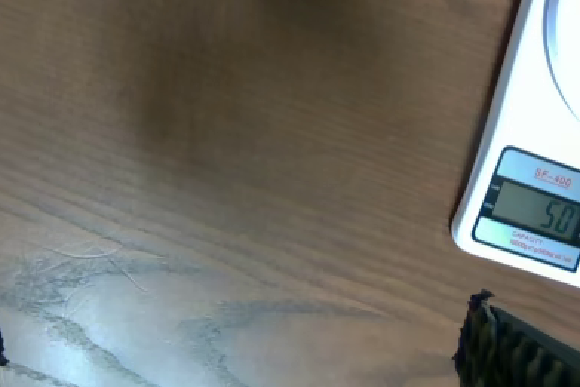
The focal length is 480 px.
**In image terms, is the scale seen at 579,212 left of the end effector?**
no

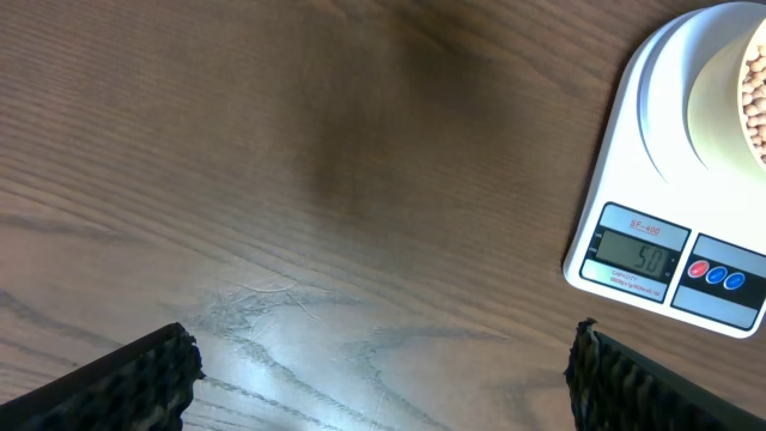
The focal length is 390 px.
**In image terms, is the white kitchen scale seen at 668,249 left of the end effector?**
no

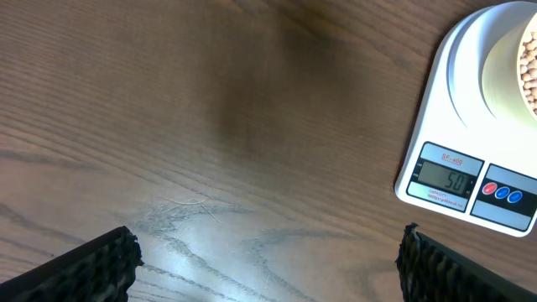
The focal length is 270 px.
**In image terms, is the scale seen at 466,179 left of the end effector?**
no

